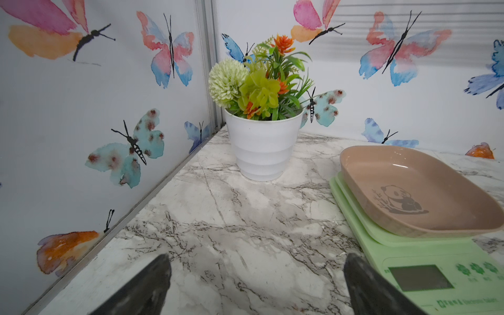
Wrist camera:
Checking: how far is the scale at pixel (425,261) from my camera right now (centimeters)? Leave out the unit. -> 19
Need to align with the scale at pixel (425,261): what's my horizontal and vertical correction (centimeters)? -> right 18 and down 8
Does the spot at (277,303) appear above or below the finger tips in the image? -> below
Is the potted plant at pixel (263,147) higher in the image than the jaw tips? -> yes
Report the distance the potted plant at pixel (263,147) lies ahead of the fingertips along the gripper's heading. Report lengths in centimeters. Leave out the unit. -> 18
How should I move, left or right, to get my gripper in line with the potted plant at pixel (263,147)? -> right
